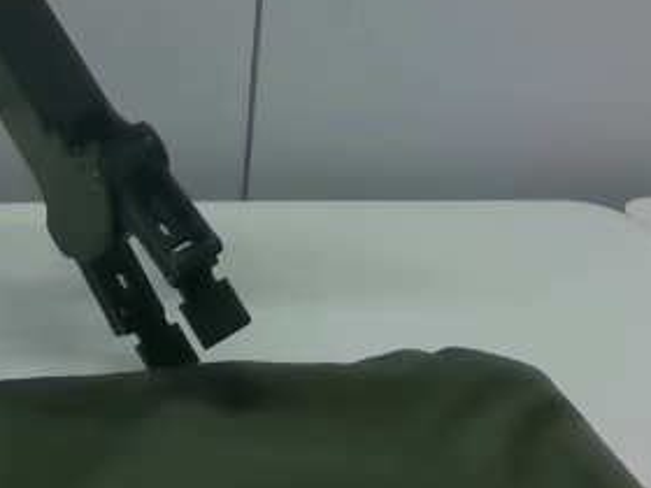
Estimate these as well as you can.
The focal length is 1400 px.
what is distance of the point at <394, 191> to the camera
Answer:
35 inches
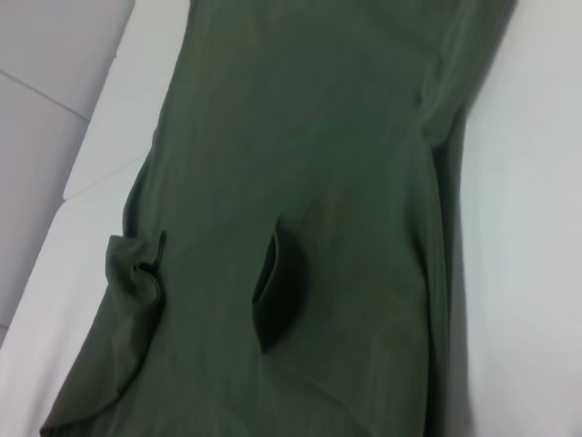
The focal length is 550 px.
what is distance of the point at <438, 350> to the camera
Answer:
11 inches
